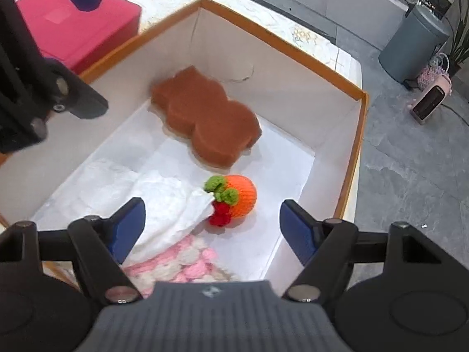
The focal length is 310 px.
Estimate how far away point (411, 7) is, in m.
1.385
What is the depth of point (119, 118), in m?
0.320
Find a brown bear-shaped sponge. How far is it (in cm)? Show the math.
Location: (208, 121)
Opposite edges: (181, 138), (226, 93)
Apparent span = √((226 - 181)² + (138 - 93)²) = 64 px
Actual span ≈ 7.5 cm
Depth = focal length × actual span / apparent span = 310 × 7.5 / 64 = 36.3 cm
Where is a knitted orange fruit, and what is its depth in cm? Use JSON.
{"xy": [233, 198], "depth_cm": 27.3}
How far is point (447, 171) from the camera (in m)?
1.146
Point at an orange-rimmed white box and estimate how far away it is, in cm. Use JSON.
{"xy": [359, 117], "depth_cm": 29.0}
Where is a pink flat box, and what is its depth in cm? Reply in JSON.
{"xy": [70, 26], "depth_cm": 24.7}
